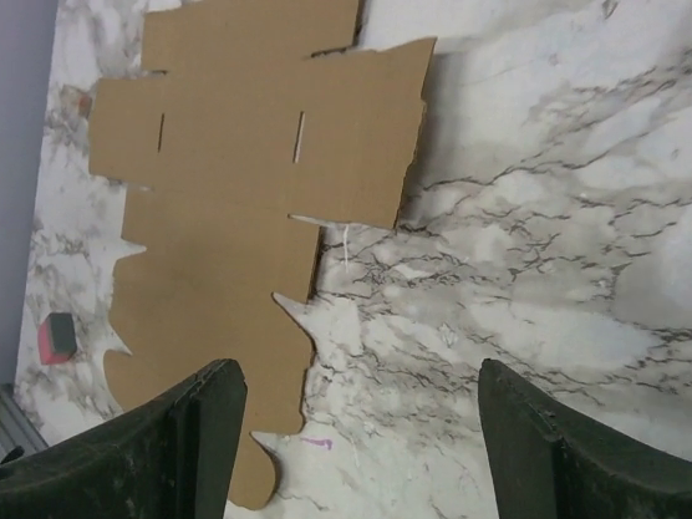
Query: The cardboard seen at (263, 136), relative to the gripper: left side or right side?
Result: left
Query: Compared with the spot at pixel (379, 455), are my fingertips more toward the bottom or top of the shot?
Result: top
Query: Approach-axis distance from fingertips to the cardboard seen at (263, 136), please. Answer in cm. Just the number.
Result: 22.0
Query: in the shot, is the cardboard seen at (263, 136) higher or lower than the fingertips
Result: higher
